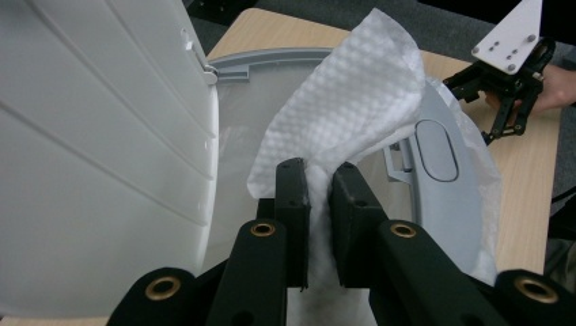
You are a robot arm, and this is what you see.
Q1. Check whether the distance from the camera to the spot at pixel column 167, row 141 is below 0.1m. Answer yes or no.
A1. No

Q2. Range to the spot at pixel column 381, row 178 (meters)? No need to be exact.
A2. 0.18

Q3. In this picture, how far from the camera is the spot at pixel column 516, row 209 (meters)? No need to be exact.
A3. 0.40

